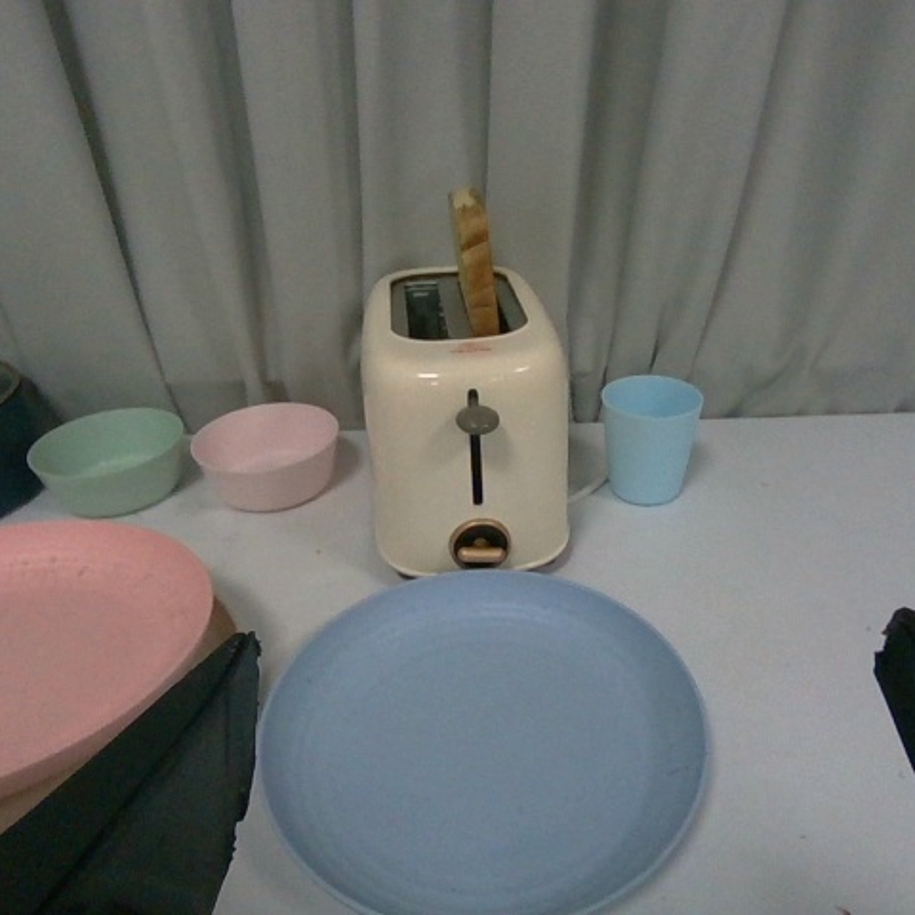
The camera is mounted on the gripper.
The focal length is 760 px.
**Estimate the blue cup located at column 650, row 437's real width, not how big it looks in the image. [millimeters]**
69 mm

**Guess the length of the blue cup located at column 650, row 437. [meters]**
0.109 m

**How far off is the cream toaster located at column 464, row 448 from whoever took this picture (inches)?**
17.8 in

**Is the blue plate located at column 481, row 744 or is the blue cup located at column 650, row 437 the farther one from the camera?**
the blue cup

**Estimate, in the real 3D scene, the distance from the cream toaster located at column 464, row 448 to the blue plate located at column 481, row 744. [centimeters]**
16.6 cm

